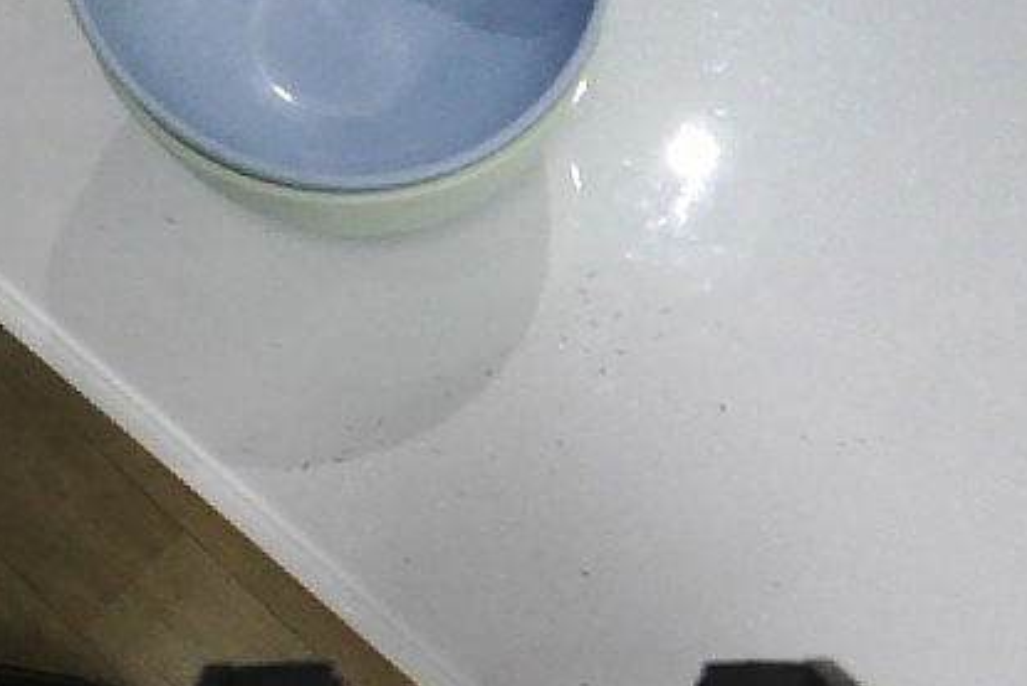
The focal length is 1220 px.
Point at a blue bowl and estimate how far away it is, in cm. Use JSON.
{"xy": [332, 23], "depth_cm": 37.2}
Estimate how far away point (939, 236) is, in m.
0.355
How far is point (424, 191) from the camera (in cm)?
29.3
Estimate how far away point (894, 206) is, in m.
0.359
